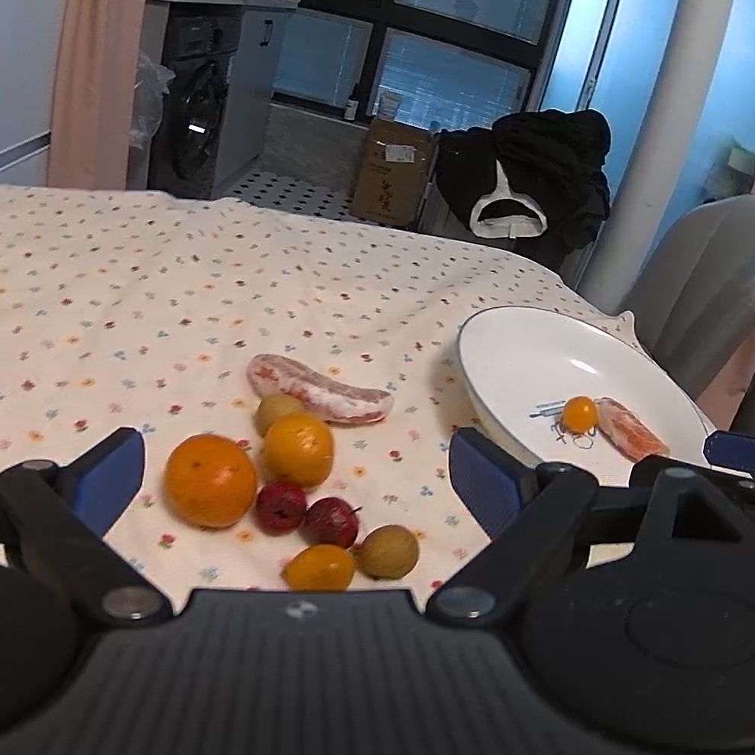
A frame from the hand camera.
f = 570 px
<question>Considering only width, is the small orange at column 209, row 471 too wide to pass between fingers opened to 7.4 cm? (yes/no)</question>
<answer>no</answer>
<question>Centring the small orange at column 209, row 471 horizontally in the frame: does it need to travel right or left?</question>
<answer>right</answer>
